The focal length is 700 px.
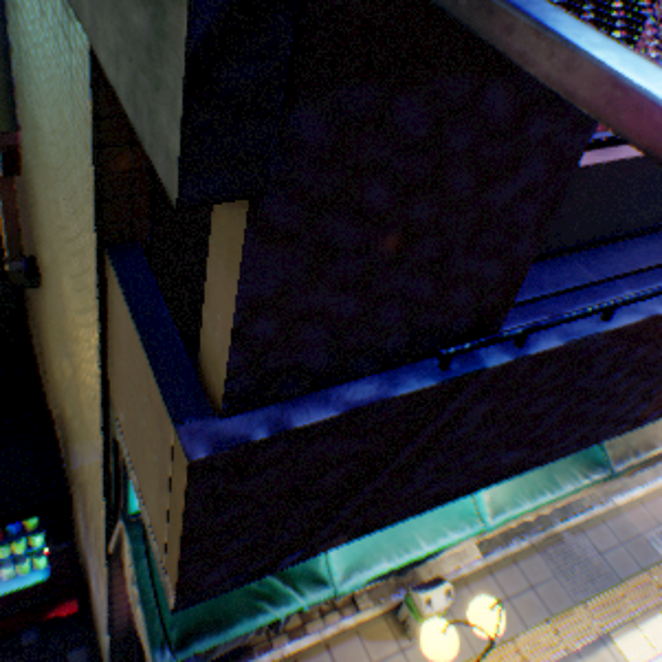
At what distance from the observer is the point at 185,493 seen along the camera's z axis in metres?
2.66

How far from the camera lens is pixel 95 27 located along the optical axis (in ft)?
6.85

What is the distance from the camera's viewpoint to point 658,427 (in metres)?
6.71

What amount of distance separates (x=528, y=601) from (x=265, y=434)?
6.73 meters

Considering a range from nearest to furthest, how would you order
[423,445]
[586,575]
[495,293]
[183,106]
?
[183,106]
[495,293]
[423,445]
[586,575]

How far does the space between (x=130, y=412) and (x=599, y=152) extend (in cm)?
360

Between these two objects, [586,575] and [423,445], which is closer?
[423,445]

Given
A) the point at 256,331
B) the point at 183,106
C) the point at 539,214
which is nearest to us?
the point at 183,106

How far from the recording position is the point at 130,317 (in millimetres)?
2937

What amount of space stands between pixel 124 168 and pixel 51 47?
0.91m

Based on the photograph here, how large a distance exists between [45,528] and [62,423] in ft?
3.32

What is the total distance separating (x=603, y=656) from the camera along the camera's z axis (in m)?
8.24

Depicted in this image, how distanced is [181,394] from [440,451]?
1365 millimetres

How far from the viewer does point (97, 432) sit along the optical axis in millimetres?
4316

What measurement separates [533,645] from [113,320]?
655cm

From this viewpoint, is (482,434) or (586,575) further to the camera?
(586,575)

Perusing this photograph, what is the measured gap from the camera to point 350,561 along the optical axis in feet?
17.4

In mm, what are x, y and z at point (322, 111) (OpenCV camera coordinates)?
(-26, -596, 1813)

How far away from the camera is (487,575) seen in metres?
8.57

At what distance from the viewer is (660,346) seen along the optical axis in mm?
3852

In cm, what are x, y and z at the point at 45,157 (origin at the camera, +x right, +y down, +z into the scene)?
(-184, -112, 425)

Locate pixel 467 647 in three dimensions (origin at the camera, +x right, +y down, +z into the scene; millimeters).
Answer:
(1339, 3109, 7998)

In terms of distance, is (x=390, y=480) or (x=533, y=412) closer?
(x=390, y=480)
